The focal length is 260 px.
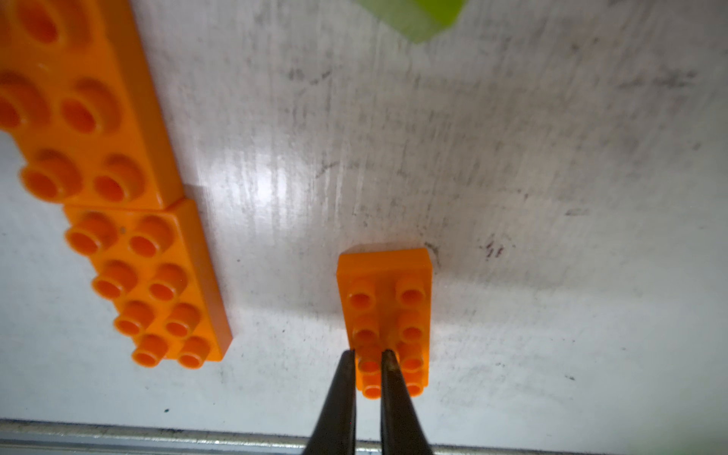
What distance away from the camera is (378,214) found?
0.289ft

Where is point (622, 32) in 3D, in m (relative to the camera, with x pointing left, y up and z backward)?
(-0.067, 0.047, -0.067)

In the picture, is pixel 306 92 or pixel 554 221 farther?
pixel 554 221

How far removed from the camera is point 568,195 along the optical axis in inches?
3.45

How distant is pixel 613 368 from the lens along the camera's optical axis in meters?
0.13

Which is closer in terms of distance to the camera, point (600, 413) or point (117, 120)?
point (117, 120)

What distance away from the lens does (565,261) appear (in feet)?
0.33

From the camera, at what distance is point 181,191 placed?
78mm

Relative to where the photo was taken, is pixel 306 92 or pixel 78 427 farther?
pixel 78 427

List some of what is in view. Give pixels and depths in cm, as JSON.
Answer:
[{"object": "single orange brick", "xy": [383, 300], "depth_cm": 8.8}]

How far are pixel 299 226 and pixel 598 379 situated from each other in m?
0.17

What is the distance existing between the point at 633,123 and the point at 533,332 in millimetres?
85

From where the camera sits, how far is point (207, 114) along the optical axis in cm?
7.2

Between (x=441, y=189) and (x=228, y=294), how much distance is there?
0.293 ft

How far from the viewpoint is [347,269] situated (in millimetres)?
85

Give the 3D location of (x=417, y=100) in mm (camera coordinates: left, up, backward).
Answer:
(-13, 33, -73)

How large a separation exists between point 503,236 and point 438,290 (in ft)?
0.10

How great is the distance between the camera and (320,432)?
6.4cm
